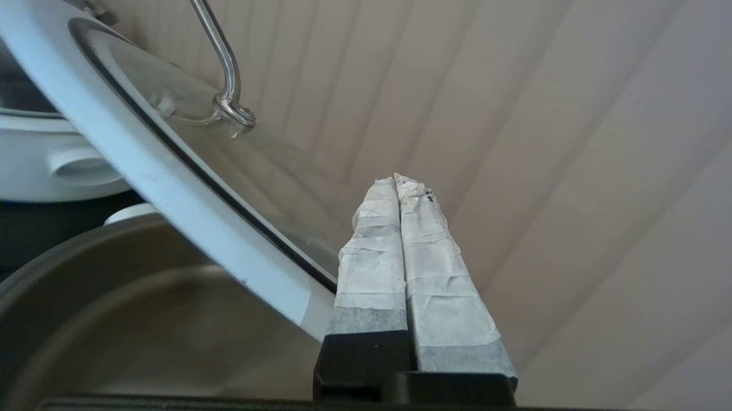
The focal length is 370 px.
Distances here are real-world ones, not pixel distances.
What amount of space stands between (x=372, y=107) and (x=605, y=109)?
25.3 cm

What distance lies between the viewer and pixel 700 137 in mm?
255

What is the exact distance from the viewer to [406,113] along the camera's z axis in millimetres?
425

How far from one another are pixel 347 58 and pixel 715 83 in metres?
0.359

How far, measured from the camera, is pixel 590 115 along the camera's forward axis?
0.977ft

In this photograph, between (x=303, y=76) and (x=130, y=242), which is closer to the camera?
(x=130, y=242)

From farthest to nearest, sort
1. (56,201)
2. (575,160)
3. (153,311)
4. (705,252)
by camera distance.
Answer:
(56,201) → (153,311) → (575,160) → (705,252)

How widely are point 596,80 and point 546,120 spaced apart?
0.047 metres

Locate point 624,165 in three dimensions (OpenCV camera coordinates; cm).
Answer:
(20.3, -3.4, 28.8)

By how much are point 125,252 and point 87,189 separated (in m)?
0.206

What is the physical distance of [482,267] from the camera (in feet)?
1.314

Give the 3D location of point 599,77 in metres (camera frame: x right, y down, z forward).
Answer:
(0.184, -0.105, 0.289)

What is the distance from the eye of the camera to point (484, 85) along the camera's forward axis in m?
0.353

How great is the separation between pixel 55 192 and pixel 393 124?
0.439m

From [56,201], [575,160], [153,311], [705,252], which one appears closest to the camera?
[705,252]

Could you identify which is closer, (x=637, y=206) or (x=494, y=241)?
(x=637, y=206)

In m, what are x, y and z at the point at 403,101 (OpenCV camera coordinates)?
(0.041, -0.124, 0.424)

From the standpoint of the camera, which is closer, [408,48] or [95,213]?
[408,48]

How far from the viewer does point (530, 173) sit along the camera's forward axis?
33.9cm

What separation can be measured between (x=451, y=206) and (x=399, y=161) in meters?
0.086

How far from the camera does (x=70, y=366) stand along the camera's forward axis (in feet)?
1.010

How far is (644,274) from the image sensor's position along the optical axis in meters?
0.290

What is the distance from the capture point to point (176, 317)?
0.375 m
